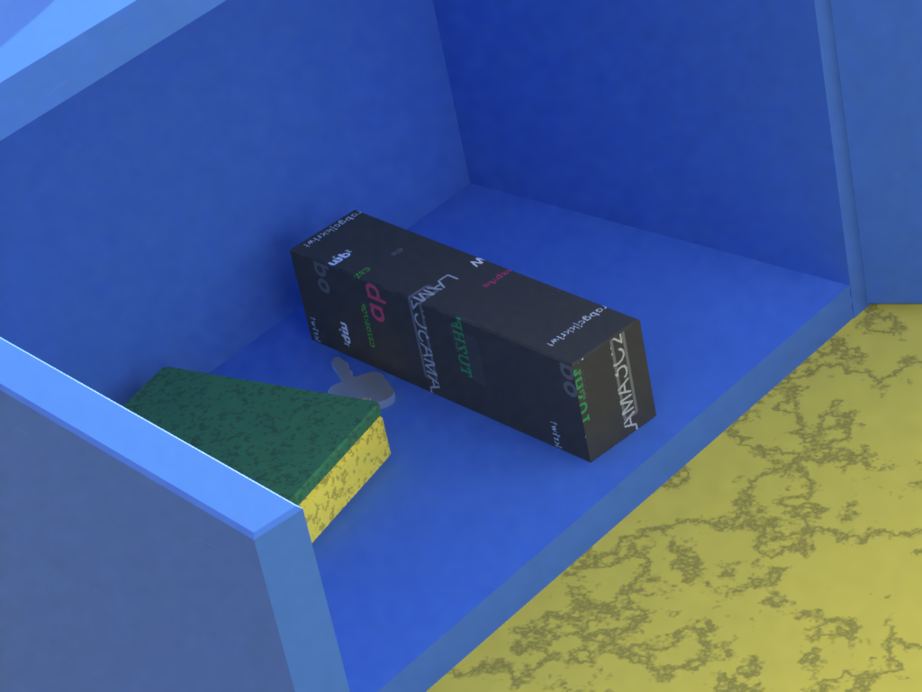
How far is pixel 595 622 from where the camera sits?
1.09 meters

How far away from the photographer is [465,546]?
1.12 metres

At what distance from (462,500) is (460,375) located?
67 mm

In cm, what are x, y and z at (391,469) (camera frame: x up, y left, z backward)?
(-5.1, 2.9, -117.2)

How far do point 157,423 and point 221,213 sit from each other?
0.11 metres

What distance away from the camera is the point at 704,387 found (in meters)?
1.18

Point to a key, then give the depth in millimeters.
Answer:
(362, 385), 1224 millimeters

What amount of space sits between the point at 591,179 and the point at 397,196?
92 mm

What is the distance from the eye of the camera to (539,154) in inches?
51.97

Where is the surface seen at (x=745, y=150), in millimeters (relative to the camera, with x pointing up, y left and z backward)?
(84, -122, -1228)

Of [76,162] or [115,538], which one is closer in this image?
[115,538]

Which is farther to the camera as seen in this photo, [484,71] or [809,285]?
[484,71]

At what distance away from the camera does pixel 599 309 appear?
1156mm

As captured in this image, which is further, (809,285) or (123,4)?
(809,285)

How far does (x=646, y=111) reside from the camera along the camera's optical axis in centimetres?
125.6

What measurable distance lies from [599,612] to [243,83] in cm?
29.6

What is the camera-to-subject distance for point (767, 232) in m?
1.25

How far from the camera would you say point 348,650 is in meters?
1.08
